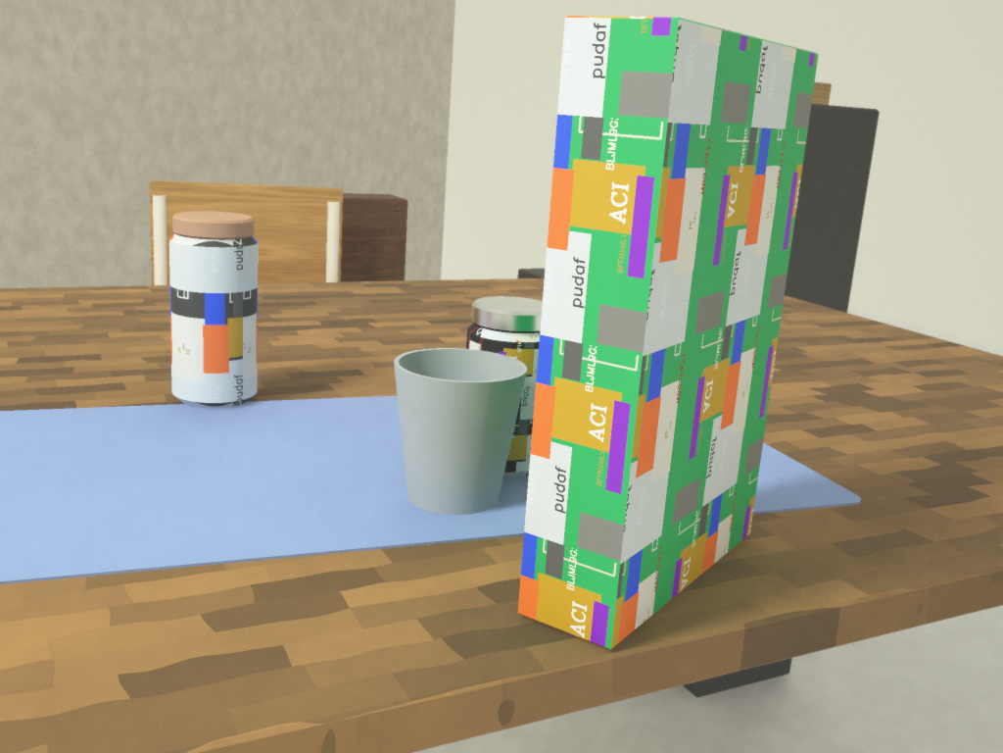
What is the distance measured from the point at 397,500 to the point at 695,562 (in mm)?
200

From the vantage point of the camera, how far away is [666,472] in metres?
0.504

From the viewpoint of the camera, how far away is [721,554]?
602 millimetres

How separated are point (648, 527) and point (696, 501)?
0.060 meters

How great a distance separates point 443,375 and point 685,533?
0.214 meters

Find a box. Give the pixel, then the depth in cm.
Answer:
(657, 311), 45.7 cm

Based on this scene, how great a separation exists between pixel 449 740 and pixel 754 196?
0.311 metres

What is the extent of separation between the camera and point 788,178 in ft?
1.854

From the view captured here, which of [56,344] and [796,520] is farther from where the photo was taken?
[56,344]

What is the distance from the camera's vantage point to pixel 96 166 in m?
3.548

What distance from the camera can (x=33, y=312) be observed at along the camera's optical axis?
110.5cm

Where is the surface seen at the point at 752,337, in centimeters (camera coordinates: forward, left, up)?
(57.0, -14.2, 2.2)

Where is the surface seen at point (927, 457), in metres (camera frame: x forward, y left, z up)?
(0.825, -0.348, -0.066)

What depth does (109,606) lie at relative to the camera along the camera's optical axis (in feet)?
1.651

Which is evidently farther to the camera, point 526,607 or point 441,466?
point 441,466

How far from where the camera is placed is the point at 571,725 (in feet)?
5.934

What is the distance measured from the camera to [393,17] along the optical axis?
4996mm

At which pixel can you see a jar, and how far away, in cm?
(214, 308), 79.0 cm

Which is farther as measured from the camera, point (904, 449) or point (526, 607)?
point (904, 449)
